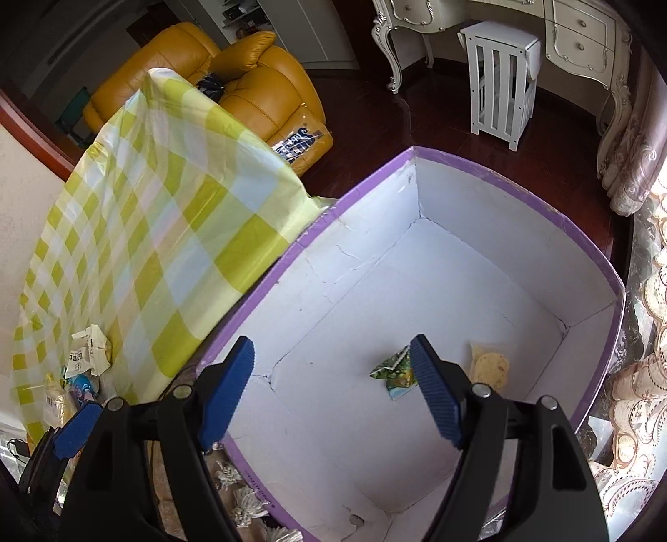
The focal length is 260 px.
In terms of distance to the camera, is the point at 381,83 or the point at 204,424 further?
the point at 381,83

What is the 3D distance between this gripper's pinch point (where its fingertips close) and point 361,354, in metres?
0.15

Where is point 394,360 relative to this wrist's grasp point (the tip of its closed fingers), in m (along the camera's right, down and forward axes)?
(0.057, 0.043, 0.098)

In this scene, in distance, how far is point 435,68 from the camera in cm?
116.1

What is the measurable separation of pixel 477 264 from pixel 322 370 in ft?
0.71

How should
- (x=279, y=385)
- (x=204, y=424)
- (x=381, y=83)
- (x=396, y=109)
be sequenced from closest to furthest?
(x=204, y=424) → (x=279, y=385) → (x=396, y=109) → (x=381, y=83)

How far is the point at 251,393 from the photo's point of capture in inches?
9.73

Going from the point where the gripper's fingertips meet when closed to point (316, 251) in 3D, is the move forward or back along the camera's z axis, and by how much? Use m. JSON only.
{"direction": "forward", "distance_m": 0.102}

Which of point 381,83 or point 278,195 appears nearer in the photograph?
point 278,195

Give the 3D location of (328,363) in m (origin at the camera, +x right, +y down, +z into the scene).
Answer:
(-0.005, 0.100, 0.279)

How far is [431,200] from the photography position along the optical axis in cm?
26.4

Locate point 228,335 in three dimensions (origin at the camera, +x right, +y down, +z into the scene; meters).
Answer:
(-0.092, 0.054, 0.209)

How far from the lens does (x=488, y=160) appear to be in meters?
0.81

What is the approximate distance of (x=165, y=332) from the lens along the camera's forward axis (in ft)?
0.66

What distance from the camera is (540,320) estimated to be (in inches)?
8.20

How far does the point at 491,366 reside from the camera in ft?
0.67

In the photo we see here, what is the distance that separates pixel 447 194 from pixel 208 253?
242mm

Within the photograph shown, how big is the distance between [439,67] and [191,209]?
174.7 centimetres

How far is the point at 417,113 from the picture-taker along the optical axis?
3.432 feet

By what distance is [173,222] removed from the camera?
26.3cm

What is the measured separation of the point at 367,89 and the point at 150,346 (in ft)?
5.44

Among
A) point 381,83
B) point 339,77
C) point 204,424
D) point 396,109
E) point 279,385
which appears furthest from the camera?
point 339,77

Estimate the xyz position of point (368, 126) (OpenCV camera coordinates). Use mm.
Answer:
(176, -734, 1109)

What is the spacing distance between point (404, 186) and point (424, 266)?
96 mm

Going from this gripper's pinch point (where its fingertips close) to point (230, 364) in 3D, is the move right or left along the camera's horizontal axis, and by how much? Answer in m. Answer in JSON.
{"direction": "left", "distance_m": 0.040}

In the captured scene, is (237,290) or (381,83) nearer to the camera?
(237,290)

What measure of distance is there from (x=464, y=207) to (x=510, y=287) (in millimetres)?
103
